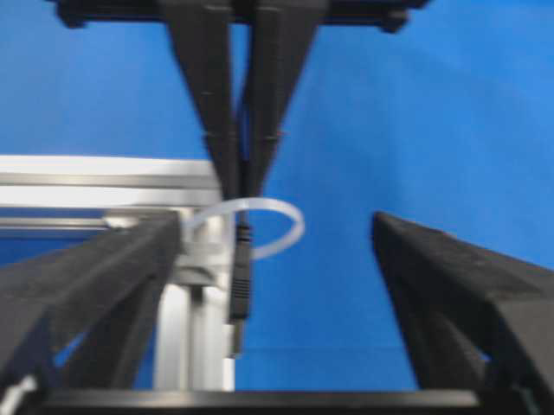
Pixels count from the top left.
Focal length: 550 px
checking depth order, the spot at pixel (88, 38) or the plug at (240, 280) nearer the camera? plug at (240, 280)
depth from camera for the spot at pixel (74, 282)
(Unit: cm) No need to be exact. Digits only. 9
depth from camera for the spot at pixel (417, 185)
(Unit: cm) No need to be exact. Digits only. 31
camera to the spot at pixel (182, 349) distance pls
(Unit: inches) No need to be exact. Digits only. 9
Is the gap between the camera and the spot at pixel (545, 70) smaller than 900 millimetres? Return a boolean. True
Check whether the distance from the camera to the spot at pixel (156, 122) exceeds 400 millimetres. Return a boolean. False
